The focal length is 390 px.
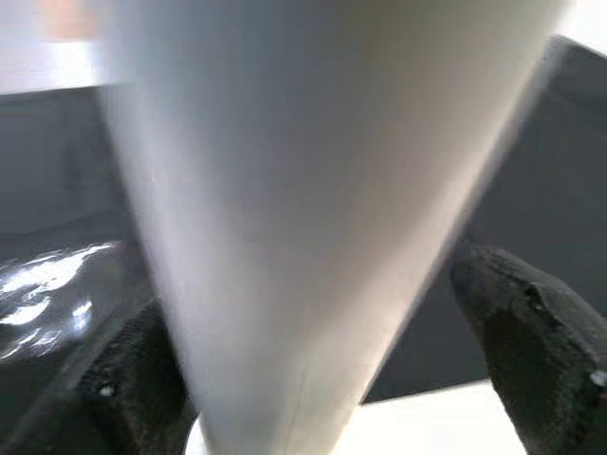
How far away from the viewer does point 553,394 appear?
63 millimetres

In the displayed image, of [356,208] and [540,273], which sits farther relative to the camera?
[540,273]

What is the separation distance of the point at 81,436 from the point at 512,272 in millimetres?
80

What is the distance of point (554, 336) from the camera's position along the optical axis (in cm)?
6.3

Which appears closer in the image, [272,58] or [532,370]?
[272,58]

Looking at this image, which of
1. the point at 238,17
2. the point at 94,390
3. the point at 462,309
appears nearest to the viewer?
the point at 238,17

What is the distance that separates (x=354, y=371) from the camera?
0.07m

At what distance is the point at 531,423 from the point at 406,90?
0.07m

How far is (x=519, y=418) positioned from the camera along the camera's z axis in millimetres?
71

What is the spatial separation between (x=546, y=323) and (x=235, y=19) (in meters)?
0.07

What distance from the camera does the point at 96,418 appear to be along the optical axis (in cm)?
5.8

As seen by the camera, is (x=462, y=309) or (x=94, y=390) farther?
(x=462, y=309)

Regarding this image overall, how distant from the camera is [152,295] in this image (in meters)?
0.07

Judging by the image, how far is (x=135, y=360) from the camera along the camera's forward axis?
6.2cm

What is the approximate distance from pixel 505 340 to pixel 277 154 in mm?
62

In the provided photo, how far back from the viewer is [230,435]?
76mm

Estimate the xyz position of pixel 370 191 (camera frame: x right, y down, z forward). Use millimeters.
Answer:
(8, -4, 45)

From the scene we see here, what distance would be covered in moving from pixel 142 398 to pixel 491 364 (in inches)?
2.64

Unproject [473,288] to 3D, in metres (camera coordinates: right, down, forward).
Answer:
(0.038, 0.015, 0.086)

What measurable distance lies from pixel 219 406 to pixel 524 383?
5.6 cm

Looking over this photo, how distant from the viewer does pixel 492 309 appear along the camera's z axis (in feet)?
0.26

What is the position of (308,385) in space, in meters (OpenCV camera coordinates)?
(0.001, 0.027, 0.064)

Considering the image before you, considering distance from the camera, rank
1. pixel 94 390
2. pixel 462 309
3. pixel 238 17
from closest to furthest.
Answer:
pixel 238 17 < pixel 94 390 < pixel 462 309
